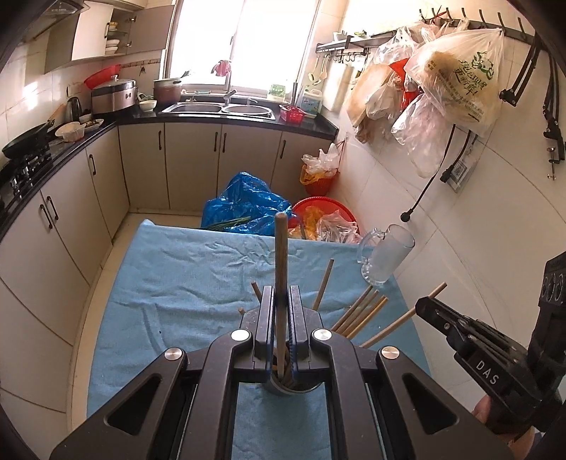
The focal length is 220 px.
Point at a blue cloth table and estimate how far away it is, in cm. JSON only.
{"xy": [198, 268], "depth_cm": 44.1}
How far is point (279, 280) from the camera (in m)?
0.124
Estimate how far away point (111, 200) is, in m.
1.097
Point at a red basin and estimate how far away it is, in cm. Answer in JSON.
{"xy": [325, 209], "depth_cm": 96.5}
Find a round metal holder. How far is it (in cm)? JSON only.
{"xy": [291, 387], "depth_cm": 23.2}
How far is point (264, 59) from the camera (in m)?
1.309
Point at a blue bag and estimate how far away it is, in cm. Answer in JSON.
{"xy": [247, 201], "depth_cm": 85.1}
